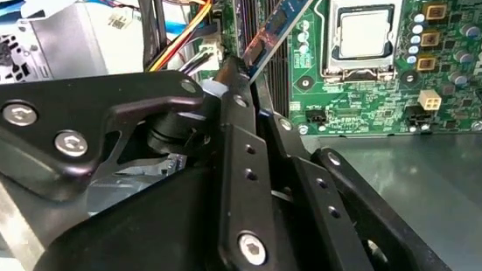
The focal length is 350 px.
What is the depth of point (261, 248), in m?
0.067
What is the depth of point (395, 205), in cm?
22.9
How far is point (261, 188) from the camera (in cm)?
8.3
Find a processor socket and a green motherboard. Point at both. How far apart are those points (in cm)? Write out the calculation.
Processor socket: pixel (359, 44), depth ≈ 23.8 cm
Green motherboard: pixel (390, 52), depth ≈ 23.9 cm
Difference in the image plane ≈ 2.3 cm
Depth difference = 23.9 − 23.8 = 0.1 cm
Distance = √(difference in the image plane² + depth difference²) = √(2.3² + 0.1²) = 2.3 cm
